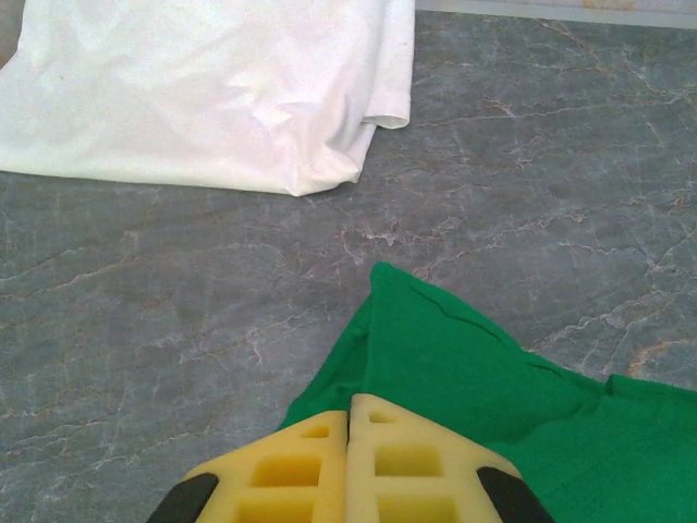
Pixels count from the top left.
Query: Give the depth of the spot at pixel (313, 294) relative to the camera.
Result: 10.7 in from the camera.
Query: How much is the distance from the spot at pixel (303, 282) to the spot at pixel (185, 345)?
Result: About 3.2 in, straight-line.
Query: How much distance separates the camera from the spot at pixel (185, 345)?
Result: I'd estimate 10.4 in.
Query: So how far away from us is the spot at pixel (418, 38) in this picture?
Result: 13.7 in from the camera.
Query: Depth of the spot at pixel (303, 282) from the viewer?
Result: Maybe 10.8 in.
